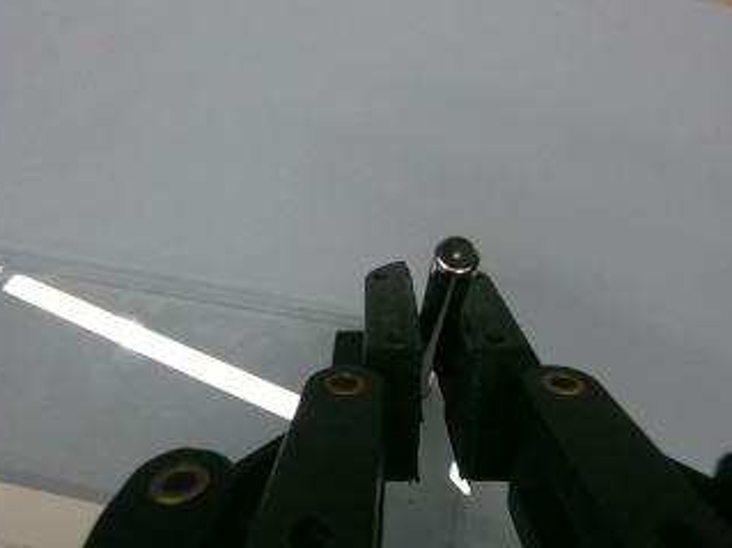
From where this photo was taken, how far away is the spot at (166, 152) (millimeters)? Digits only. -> 154
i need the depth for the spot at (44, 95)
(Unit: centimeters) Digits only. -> 16.3
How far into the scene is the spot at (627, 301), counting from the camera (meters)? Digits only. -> 0.136
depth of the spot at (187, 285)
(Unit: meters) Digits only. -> 0.135
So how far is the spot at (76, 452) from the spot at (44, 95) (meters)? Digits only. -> 0.116
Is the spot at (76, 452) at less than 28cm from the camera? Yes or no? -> yes
